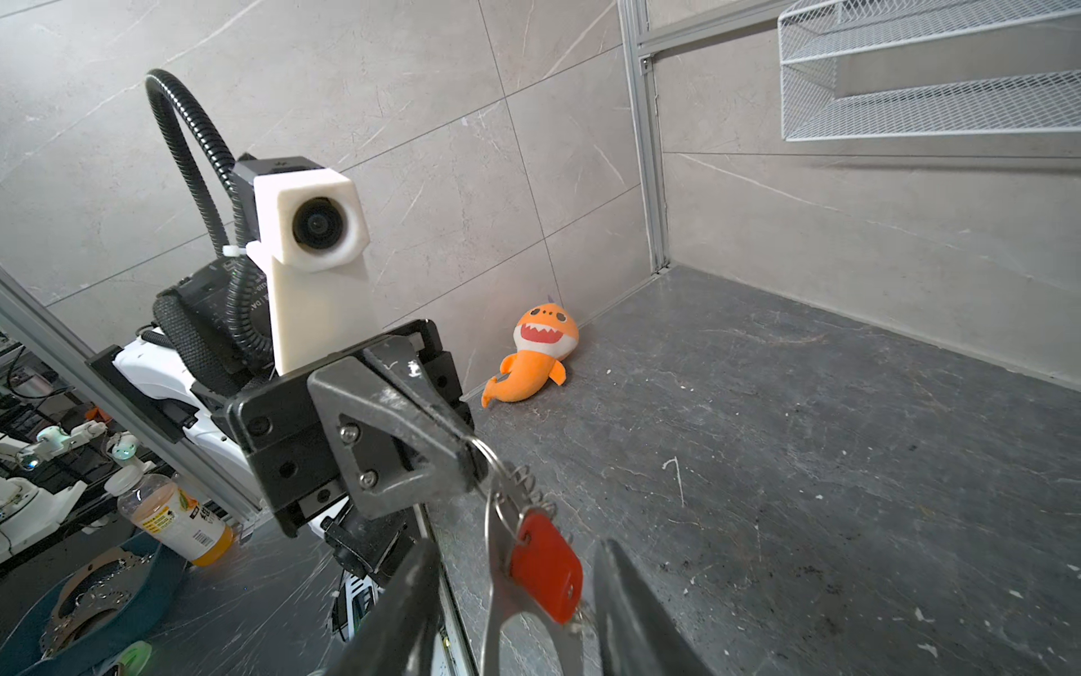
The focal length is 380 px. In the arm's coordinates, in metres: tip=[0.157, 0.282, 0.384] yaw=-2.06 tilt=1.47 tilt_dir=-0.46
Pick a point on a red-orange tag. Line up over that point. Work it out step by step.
Red-orange tag: pixel (546, 565)
Where the gripper would land: below the image
Offset right in the image ≈ 0.000 m
Offset up in the image ≈ 0.016 m
Image right, in the arm's axes = (cos(yaw), sin(yaw)) = (cos(-2.06), sin(-2.06)) = (-0.470, -0.883)
Image up, in the arm's axes = (-sin(yaw), cos(yaw)) = (0.883, -0.470)
Move = offset right × image right + offset up × image up = 0.000 × (-0.470, -0.883) + 0.016 × (0.883, -0.470) = (0.014, -0.008) m
Goal = tip + move = (0.157, 0.282) + (0.014, -0.008) = (0.171, 0.274) m
Distance to move = √(0.014² + (-0.008)²) = 0.016 m
Lined up before moving (within 0.02 m)? 0.016 < 0.02, so yes
